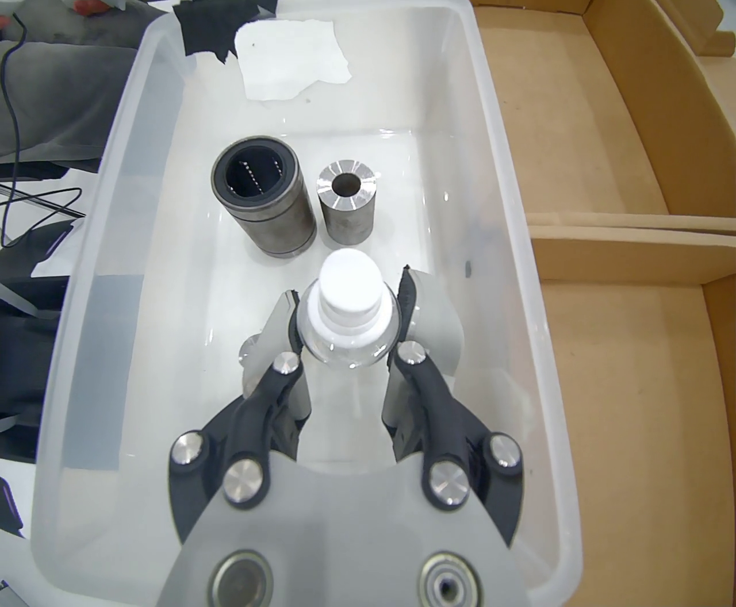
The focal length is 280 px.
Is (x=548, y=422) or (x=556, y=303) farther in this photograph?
(x=556, y=303)

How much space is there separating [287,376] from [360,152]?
216 millimetres

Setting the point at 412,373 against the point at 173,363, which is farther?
the point at 173,363

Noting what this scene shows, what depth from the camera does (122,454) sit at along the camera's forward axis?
12.5 centimetres

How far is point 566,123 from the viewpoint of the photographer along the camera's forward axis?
0.787 feet

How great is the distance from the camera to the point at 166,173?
169 mm

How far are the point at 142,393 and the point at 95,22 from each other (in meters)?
0.644

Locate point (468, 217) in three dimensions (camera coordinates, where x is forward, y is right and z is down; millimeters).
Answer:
(154, 62, -42)

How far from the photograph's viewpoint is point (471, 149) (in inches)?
5.76

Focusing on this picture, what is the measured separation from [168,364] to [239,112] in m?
0.201

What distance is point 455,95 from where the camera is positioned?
6.49 inches

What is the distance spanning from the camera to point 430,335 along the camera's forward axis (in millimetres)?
101

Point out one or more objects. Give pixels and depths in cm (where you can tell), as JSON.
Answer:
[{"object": "dark linear bearing", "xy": [263, 192]}, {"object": "smaller steel bushing", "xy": [348, 202], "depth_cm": 17.0}, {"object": "small clear bottle", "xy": [351, 280]}]

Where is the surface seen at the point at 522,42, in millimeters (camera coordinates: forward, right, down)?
(267, 173, -265)

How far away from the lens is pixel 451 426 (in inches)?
2.71

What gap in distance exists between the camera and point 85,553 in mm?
94

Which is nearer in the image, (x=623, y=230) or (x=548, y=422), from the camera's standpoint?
(x=548, y=422)

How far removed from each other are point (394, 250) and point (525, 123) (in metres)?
0.177
